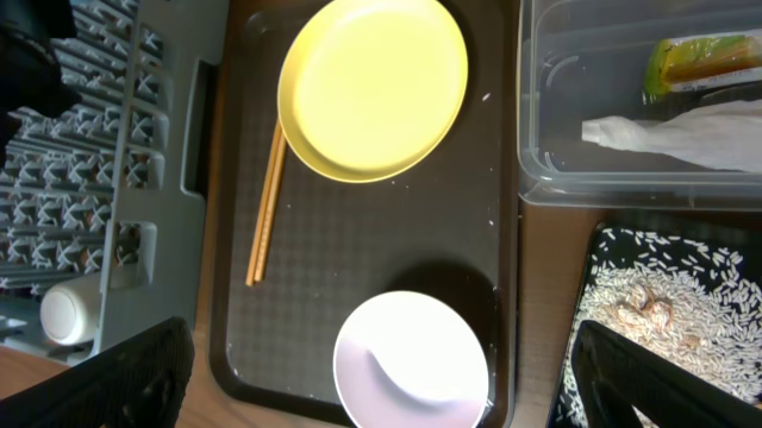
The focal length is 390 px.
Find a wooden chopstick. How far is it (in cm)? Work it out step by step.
Location: (257, 260)
Edges: (253, 284), (282, 131)
Size in the image = sqrt((282 - 253)^2 + (284 - 131)^2) = 156 px
Actual size: about 15.9 cm
Depth = focal length * actual size / size in the image = 390 * 15.9 / 156 = 39.8 cm
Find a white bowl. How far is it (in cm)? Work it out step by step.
Location: (411, 375)
Edges: (333, 359), (485, 359)
Size in the image = 485 - 333 = 152 px
Actual size: about 11.7 cm
Depth = focal length * actual size / size in the image = 390 * 11.7 / 152 = 30.0 cm
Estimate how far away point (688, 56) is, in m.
0.260
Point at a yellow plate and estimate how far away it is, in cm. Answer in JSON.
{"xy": [374, 75], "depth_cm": 36.4}
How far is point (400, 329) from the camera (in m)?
0.317
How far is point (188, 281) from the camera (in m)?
0.413
